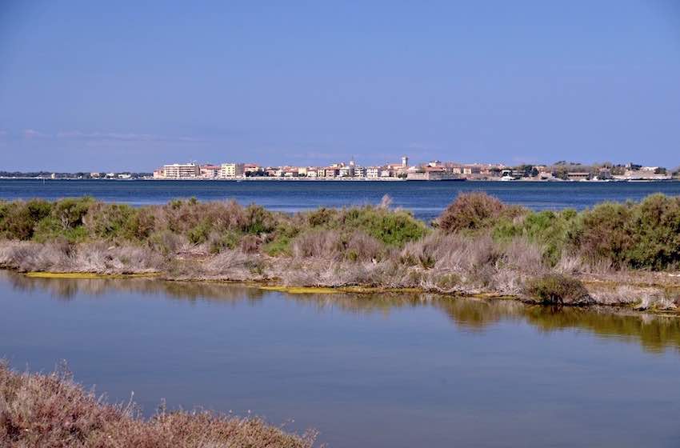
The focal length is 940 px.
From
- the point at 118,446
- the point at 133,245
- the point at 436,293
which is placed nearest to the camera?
the point at 118,446

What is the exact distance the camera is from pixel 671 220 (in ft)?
77.2

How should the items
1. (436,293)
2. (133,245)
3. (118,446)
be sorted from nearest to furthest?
1. (118,446)
2. (436,293)
3. (133,245)

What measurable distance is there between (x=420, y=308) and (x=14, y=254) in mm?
13842

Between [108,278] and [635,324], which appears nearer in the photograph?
[635,324]

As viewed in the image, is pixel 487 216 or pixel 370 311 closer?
pixel 370 311

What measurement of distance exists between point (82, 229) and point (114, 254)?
18.4 feet

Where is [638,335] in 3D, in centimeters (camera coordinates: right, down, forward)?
(552, 206, 1747)

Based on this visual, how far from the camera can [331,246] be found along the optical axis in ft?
86.0

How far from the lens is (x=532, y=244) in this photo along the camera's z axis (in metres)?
24.2

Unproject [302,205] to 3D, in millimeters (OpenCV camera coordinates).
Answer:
(-3056, -1544, 77625)

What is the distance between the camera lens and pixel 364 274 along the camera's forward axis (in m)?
23.2

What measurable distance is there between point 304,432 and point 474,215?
64.2ft

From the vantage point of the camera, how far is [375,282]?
23.2 meters

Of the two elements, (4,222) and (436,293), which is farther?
(4,222)

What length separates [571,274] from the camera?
23125 millimetres

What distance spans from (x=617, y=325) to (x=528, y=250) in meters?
5.14

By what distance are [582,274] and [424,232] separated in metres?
5.61

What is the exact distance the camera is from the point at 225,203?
106ft

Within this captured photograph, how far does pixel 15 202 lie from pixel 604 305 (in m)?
23.5

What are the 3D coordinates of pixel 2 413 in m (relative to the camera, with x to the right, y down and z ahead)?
(-3.20, 1.79, 8.96)

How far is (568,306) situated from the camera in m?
20.6

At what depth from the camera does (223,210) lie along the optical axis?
3109 cm
